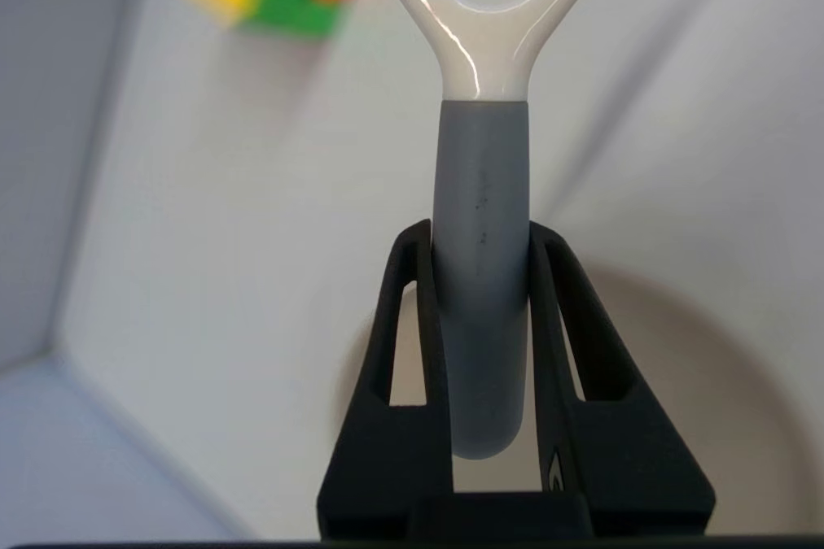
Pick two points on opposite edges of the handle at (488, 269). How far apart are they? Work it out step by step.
Real size ≈ 9.6 cm
Endpoints: (488, 7), (488, 456)
Size in the image = 456 − 7 = 449 px
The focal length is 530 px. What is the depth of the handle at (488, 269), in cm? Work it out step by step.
Depth = focal length × real size ÷ size in the image = 530 × 9.6 ÷ 449 = 11.3 cm
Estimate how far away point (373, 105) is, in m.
0.251
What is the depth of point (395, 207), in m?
0.259
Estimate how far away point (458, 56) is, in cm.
10.3
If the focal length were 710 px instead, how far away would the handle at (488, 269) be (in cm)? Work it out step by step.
Depth = focal length × real size ÷ size in the image = 710 × 9.6 ÷ 449 = 15.2 cm
